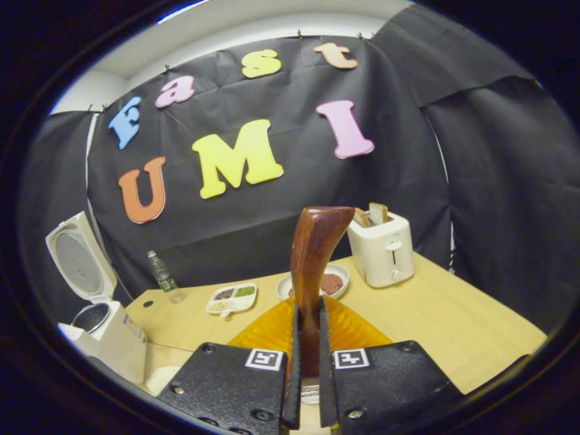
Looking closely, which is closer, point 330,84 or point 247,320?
point 247,320

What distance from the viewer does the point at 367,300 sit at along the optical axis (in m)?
0.380

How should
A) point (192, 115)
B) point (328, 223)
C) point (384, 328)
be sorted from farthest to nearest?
1. point (192, 115)
2. point (384, 328)
3. point (328, 223)

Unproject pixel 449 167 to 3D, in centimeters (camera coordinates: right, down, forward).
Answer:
(68.7, -25.5, 60.1)

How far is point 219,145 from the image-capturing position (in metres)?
0.741

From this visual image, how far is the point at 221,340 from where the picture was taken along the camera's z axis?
33.5cm

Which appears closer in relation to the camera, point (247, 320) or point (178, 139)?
point (247, 320)

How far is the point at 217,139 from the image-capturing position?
738 millimetres

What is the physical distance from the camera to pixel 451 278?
32.1 centimetres

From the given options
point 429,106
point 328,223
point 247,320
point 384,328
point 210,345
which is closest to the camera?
point 210,345

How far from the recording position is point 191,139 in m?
0.733

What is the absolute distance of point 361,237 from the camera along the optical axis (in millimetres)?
408

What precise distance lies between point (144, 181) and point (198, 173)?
0.324 metres

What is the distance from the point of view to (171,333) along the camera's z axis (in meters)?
0.368

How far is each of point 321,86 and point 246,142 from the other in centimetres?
46.0

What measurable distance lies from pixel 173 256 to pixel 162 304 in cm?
27.2

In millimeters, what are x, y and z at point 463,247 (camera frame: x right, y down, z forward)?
(813, 158, 630)

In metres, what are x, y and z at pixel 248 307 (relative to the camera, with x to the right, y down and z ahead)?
(-0.116, 0.273, 0.461)

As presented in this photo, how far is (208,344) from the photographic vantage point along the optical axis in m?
0.064

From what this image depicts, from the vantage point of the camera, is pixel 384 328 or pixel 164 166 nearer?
pixel 384 328

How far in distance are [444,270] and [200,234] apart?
880mm

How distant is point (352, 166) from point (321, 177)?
0.446 ft

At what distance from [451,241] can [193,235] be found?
4.006 ft
